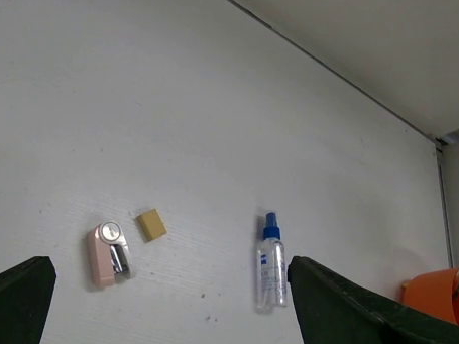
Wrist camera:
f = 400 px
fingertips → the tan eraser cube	12 inches
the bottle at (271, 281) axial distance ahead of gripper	7 inches
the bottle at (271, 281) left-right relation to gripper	right
